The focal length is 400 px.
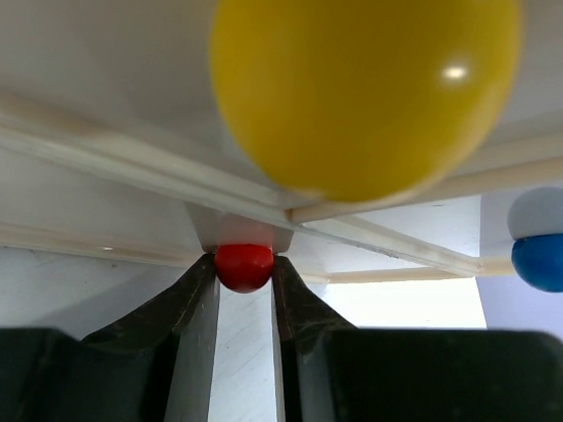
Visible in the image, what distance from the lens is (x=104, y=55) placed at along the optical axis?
3.8cm

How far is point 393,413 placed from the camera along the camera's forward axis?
30 millimetres

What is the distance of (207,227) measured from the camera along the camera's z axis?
10.5 cm

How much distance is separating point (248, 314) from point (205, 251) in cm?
5.5

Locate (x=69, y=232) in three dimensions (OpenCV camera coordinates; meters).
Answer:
(-0.061, 0.006, 0.112)

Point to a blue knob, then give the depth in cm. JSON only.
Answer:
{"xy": [552, 262], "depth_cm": 10.7}

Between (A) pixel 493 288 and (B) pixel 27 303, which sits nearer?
(B) pixel 27 303

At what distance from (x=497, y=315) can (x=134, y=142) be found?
0.639 meters

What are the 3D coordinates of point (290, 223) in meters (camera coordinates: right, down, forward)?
(0.002, 0.003, 0.080)

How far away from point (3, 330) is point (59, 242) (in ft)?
0.305

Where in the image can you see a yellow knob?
(364, 78)

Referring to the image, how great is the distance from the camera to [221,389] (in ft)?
0.537

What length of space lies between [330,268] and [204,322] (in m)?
0.101

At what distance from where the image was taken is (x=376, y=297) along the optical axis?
0.291 m

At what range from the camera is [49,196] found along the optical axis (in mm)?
78

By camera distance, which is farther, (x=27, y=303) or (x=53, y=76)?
(x=27, y=303)

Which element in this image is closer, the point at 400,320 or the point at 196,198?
the point at 196,198

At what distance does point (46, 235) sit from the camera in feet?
0.367

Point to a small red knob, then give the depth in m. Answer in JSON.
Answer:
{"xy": [244, 265], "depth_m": 0.127}

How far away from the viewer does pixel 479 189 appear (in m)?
0.065
